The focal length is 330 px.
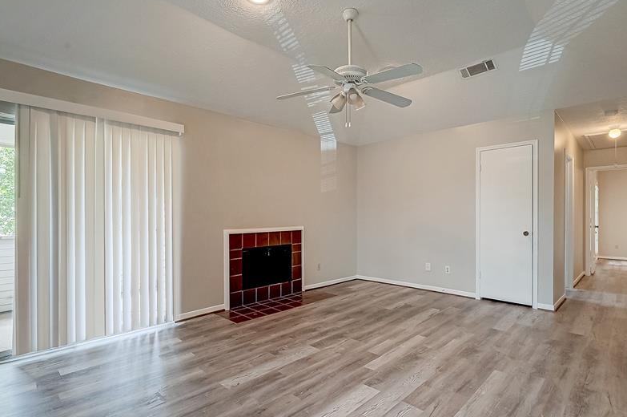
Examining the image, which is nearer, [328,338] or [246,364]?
[246,364]

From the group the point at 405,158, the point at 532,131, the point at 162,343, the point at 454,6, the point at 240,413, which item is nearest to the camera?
the point at 240,413

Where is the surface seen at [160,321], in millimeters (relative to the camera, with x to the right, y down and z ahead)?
(-1731, 1286, 3737)

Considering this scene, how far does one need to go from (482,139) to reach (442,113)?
0.72 m

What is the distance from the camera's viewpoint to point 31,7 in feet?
8.18

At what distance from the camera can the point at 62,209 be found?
310 centimetres

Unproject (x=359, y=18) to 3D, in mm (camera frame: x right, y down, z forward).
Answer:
(369, -1505, 2667)

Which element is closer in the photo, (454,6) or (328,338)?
(454,6)

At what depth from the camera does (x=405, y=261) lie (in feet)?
18.7

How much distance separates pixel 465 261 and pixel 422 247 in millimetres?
707

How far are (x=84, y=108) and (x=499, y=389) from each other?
4.31 meters

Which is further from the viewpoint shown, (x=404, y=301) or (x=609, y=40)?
(x=404, y=301)

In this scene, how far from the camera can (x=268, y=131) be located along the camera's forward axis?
4.97m

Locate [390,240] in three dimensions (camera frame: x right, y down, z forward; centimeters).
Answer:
(137, 57, 591)

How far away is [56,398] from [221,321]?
1.77 meters

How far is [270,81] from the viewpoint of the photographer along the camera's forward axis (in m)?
3.87

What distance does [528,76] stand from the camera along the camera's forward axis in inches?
148

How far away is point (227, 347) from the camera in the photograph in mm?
3157

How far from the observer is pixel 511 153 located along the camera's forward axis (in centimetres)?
464

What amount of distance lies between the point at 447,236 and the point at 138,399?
453 centimetres

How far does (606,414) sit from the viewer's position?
207 cm

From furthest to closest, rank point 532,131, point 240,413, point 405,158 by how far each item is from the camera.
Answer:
point 405,158, point 532,131, point 240,413

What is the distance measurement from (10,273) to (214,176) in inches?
88.0
